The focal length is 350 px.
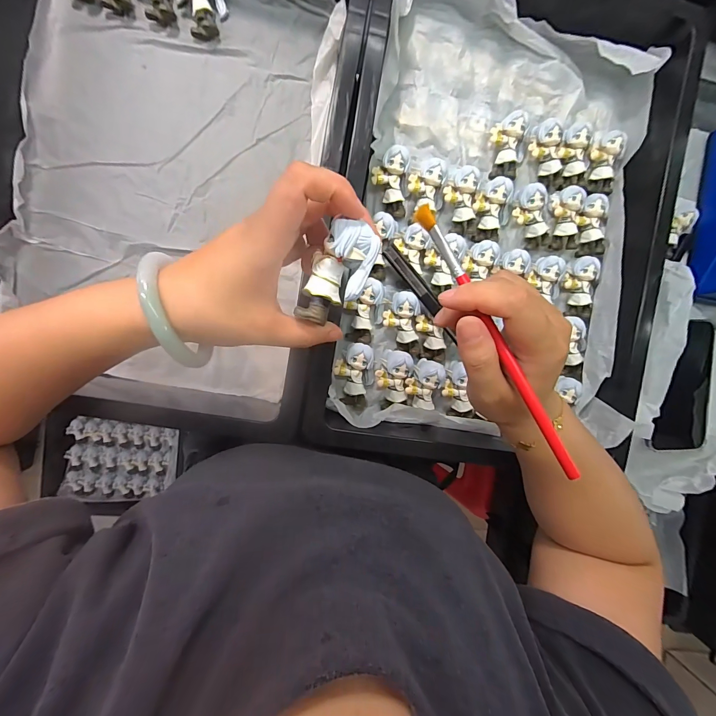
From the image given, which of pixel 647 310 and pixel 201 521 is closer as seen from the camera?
pixel 201 521

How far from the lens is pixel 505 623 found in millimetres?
217

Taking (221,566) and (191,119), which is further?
(191,119)

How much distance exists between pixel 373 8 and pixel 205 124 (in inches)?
7.31

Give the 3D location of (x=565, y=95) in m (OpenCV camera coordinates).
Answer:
(0.217, -0.274, 0.365)

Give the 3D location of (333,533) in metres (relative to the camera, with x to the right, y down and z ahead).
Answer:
(-0.016, 0.112, 0.222)

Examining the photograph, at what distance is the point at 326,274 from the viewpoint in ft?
0.634

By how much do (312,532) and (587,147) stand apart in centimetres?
44.2

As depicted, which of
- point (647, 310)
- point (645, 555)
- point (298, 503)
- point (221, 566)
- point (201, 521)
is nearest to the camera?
point (221, 566)

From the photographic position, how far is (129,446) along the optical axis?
2.922 ft

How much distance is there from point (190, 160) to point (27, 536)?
1.103ft

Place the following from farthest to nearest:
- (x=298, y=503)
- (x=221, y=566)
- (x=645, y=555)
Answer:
(x=645, y=555) > (x=298, y=503) > (x=221, y=566)

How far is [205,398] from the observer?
1.187 ft

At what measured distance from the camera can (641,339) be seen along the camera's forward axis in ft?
1.084

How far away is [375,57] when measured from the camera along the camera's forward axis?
286 mm

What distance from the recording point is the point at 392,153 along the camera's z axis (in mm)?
328

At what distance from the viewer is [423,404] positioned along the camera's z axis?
0.351 metres

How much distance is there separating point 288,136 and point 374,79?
109 mm

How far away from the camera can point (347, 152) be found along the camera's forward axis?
11.50 inches

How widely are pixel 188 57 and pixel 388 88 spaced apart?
199 millimetres

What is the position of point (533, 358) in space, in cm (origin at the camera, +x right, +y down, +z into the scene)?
(9.1, 0.0, 18.1)

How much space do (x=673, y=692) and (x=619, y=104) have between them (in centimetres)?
50.7

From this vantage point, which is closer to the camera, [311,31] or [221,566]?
[221,566]
